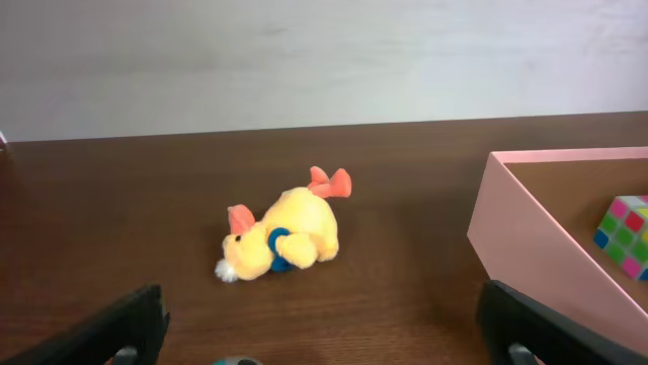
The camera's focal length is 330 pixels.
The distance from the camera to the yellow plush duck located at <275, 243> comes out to twelve inches.
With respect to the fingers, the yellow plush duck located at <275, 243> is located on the left.
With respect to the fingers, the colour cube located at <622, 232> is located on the right.
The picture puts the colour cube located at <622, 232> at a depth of twelve inches.
